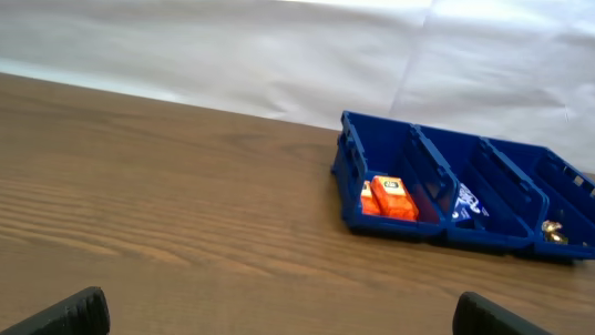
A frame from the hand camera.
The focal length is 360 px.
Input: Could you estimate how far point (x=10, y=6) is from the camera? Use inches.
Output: 19.4 in
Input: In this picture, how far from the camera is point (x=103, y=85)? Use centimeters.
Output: 55.7 cm
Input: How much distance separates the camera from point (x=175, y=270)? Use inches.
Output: 11.6 in
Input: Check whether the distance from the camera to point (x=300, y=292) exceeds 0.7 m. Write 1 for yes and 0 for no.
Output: 0
